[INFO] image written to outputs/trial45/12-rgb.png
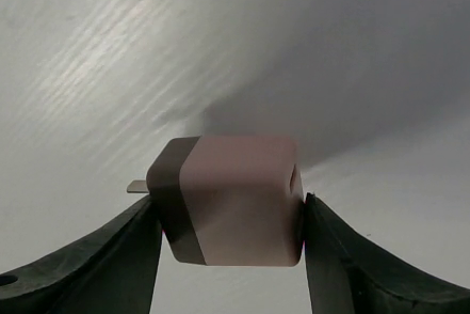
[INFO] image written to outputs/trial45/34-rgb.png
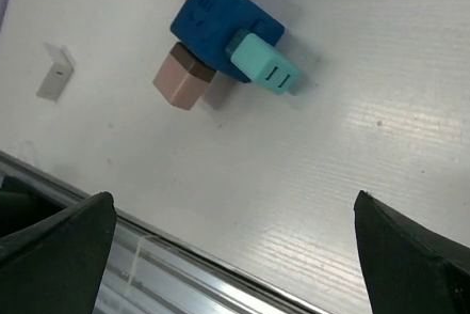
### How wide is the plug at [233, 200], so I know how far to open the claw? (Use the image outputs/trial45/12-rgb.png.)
~4.9cm

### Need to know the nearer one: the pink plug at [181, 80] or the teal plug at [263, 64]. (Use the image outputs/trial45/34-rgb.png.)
the teal plug

